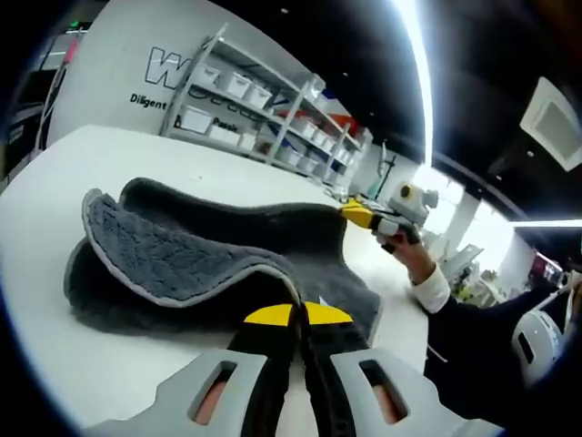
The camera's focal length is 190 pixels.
Prompt: Give me the depth of the point at (234, 123). (in meters) Number only.
Response: 2.58

Prompt: For this image, is the point at (320, 191) less than 2.6m away from the camera?
Response: Yes.

Prompt: Please tell me the depth of the point at (216, 107) as seen from the camera. (in meters) Number only.
Response: 2.25

Prompt: Of the two, the point at (219, 80) and the point at (245, 142), which is closest to the camera?
Response: point at (219, 80)

